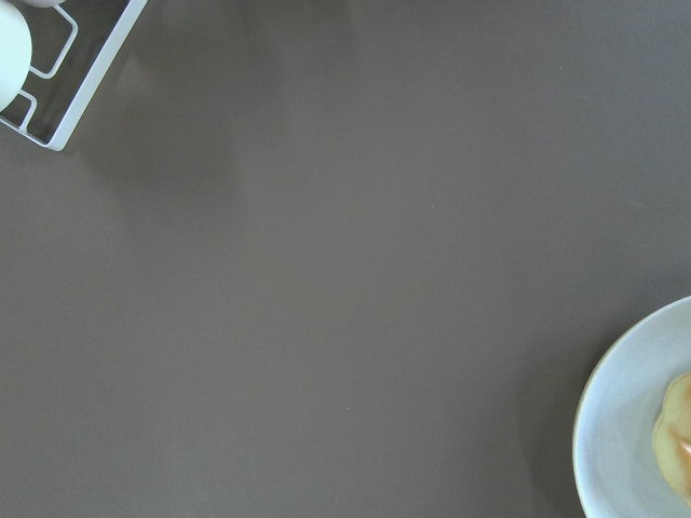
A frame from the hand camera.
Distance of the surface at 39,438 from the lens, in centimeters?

Roughly 35.6 centimeters from the viewpoint.

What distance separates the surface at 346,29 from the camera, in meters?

0.339 meters, roughly.

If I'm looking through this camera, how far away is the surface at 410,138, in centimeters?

Looks like 33.5 centimeters.

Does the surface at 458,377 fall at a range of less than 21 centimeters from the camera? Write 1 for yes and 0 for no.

0

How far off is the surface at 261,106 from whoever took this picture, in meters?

Approximately 0.343 meters.

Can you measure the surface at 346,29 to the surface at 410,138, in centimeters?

It comes to 8.6 centimeters.

